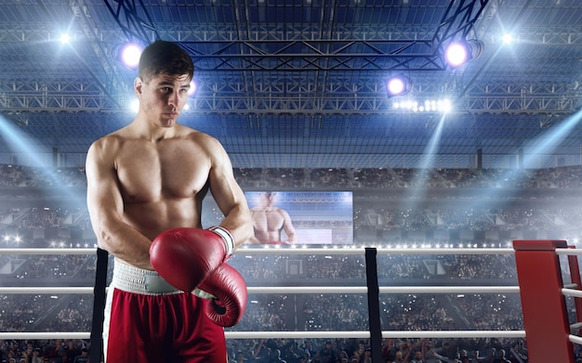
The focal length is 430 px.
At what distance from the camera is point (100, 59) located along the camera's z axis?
8.84 m

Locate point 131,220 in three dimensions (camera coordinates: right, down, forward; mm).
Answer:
(-456, 112, 1218)

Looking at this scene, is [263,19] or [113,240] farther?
[263,19]

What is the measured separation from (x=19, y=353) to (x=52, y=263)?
7.37 m

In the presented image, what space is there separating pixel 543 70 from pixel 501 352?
6.66 metres

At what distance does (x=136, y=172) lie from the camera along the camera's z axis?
121 centimetres

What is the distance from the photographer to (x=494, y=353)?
23.5 feet

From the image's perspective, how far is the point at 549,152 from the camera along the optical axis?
51.6 ft

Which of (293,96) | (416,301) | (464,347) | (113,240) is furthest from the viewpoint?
(416,301)

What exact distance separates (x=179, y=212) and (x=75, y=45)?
350 inches

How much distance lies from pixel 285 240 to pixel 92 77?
20.3ft

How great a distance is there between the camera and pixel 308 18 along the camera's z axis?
826 cm

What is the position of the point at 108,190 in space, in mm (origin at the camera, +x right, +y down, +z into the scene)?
(-494, 25, 1153)

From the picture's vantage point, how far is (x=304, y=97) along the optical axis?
1029cm

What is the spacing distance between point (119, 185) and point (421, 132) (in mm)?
12615

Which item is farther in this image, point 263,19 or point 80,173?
point 80,173

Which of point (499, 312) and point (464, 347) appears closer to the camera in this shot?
point (464, 347)

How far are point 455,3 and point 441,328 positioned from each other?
8.98m

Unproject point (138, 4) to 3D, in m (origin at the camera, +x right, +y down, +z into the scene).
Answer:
(-2.81, -3.26, 7.83)

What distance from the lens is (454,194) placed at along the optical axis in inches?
538

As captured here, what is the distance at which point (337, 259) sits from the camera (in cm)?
1417

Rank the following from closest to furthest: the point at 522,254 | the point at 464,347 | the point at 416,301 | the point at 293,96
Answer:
the point at 522,254
the point at 464,347
the point at 293,96
the point at 416,301

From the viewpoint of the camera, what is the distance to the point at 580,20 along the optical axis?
826 cm
